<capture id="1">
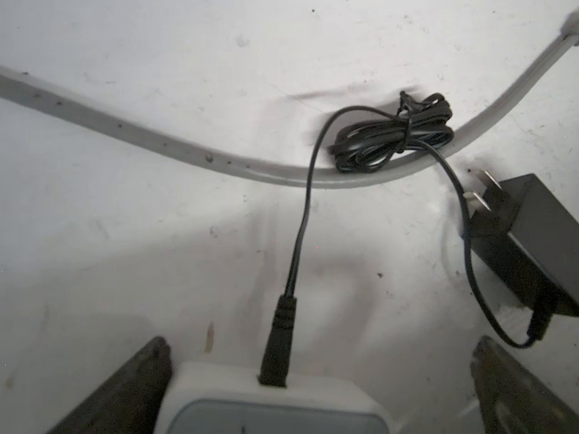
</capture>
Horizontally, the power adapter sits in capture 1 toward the right.
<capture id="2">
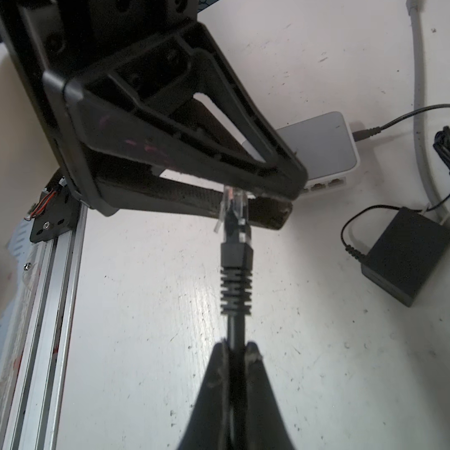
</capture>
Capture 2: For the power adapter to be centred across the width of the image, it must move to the left.
